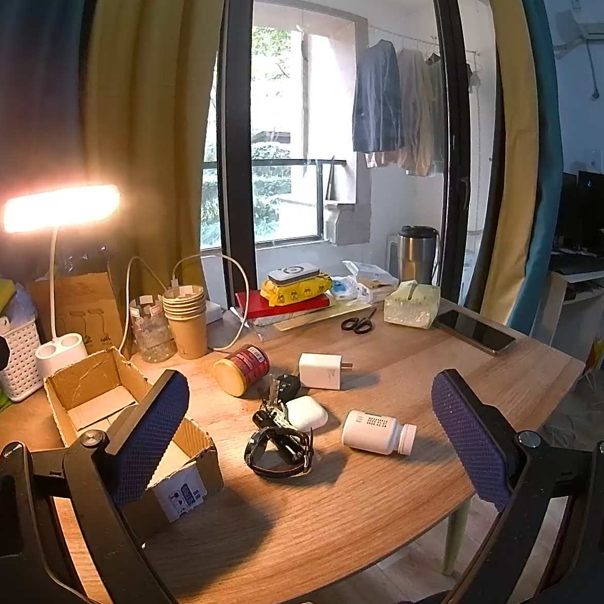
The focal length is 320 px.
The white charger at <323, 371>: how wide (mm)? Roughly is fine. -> Looks like 59 millimetres.
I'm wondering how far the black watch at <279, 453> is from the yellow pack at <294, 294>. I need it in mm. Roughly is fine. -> About 353 millimetres.
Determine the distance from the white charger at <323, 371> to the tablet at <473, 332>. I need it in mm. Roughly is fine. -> Close to 306 millimetres.
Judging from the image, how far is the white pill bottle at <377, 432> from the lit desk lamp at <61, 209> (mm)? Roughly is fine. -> It's about 431 millimetres.
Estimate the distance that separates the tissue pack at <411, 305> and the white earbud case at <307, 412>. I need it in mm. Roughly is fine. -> That's roughly 310 millimetres.
